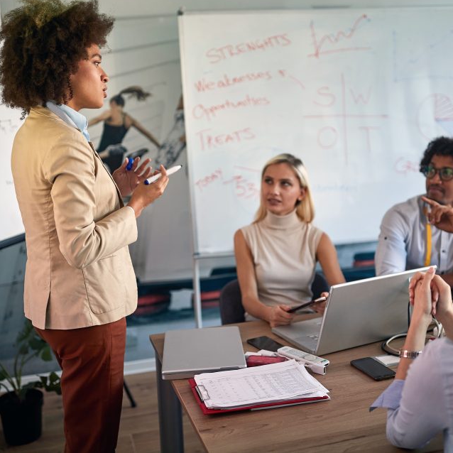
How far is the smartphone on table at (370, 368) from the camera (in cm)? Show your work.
Opposite edges: (350, 362), (395, 374)
Physical size parallel to the image plane ~ 11.5 cm
Size in pixels = sqrt((395 - 350)**2 + (374 - 362)**2) = 47 px
Focal length ~ 620 px
Distance = focal length * physical size / size in pixels = 620 * 11.5 / 47 = 151.7 cm
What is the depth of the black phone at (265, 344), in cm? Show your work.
Opposite edges: (246, 342), (284, 345)
Physical size parallel to the image plane ~ 10.6 cm
Size in pixels = sqrt((284 - 246)**2 + (345 - 342)**2) = 38 px
Distance = focal length * physical size / size in pixels = 620 * 10.6 / 38 = 172.9 cm
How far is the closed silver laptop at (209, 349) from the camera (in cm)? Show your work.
Opposite edges: (162, 356), (243, 348)
Physical size parallel to the image plane ~ 21.5 cm
Size in pixels = sqrt((243 - 162)**2 + (356 - 348)**2) = 81 px
Distance = focal length * physical size / size in pixels = 620 * 21.5 / 81 = 164.6 cm
